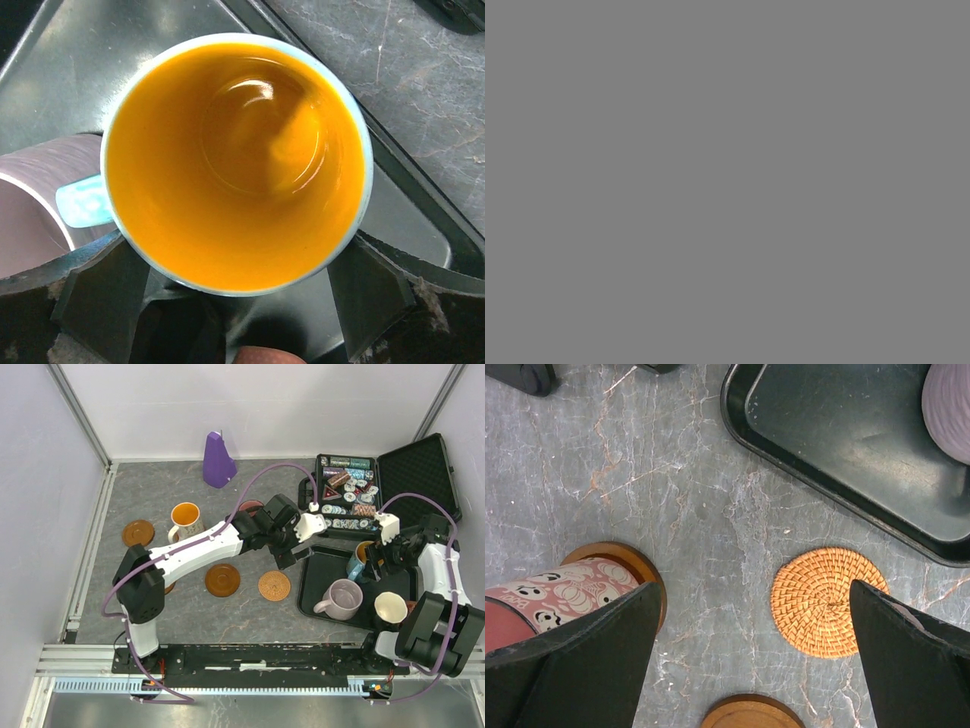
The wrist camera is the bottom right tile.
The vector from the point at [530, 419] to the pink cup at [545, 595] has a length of 18.8 centimetres.
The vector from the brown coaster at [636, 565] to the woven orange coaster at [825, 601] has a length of 16.8 centimetres.
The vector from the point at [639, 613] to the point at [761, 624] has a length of 18.4 centimetres.
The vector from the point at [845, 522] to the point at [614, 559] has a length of 20.2 centimetres.
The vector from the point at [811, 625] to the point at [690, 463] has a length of 17.3 centimetres.
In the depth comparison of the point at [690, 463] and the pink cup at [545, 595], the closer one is the pink cup at [545, 595].
